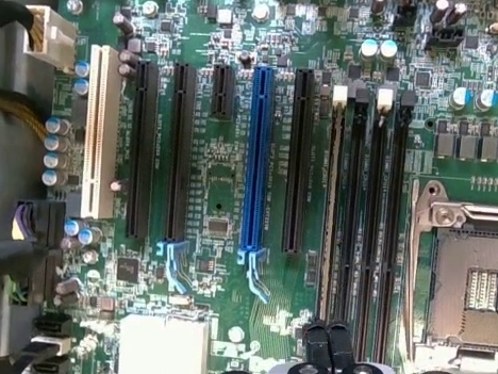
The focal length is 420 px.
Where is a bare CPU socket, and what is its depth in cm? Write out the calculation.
Position in the image: (485, 277)
Edges: (478, 348), (490, 232)
Apparent span = √((490 - 478)² + (348 - 232)²) = 117 px
True span ≈ 5.7 cm
Depth = focal length · true span / apparent span = 420 · 5.7 / 117 = 20.5 cm
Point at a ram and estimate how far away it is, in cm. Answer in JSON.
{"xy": [331, 205], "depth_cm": 20.8}
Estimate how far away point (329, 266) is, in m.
0.210
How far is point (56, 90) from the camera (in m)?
0.223
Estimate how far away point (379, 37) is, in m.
0.206
